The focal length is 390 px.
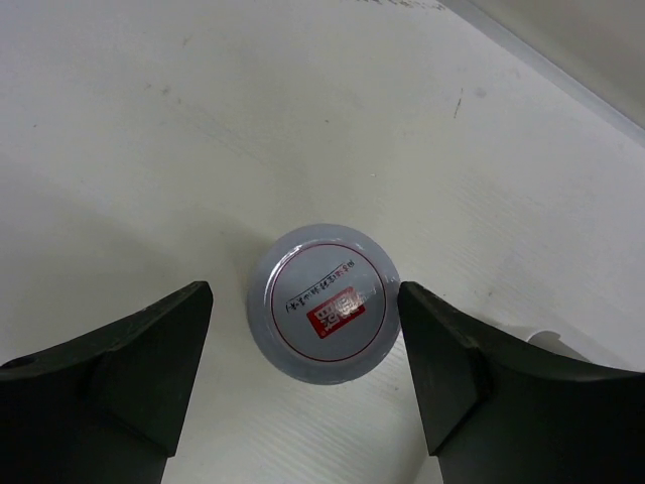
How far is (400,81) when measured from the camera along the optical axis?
275mm

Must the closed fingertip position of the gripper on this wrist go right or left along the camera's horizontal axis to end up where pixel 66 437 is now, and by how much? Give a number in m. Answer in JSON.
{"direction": "left", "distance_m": 0.038}

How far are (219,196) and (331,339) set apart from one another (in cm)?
13.2

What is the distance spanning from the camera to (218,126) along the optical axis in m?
0.247

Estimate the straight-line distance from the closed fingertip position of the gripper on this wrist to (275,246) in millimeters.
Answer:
20

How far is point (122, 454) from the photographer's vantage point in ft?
0.281

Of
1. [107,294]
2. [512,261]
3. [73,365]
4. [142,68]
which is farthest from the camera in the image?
[512,261]

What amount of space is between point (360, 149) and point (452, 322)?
0.602 feet

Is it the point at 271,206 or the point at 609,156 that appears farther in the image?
the point at 609,156

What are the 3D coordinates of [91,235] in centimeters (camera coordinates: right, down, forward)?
(-12.9, -0.7, 22.5)

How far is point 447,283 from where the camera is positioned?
0.260 m

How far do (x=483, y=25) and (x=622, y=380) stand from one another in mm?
330

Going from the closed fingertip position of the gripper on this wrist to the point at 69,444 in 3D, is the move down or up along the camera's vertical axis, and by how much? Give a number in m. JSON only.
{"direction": "down", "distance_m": 0.018}

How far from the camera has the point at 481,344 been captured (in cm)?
8.5

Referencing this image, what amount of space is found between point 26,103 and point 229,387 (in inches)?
8.08

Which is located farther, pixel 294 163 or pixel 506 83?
pixel 506 83

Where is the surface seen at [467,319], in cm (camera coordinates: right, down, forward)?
(4.0, 1.9, 10.2)

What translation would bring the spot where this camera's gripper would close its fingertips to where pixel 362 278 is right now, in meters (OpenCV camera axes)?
(0.023, -0.005, 0.002)

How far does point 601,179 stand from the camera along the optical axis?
29.5cm

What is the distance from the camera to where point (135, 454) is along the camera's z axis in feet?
0.300

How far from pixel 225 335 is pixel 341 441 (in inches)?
3.71

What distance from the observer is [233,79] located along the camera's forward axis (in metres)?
0.254

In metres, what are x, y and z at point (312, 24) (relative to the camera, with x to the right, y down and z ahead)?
(-0.001, -0.154, 0.269)

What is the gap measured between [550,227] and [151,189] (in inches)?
10.74

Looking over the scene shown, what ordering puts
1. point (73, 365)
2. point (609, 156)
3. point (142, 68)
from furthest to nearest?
1. point (609, 156)
2. point (142, 68)
3. point (73, 365)

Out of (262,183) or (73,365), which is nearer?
(73,365)

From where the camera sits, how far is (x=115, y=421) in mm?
83
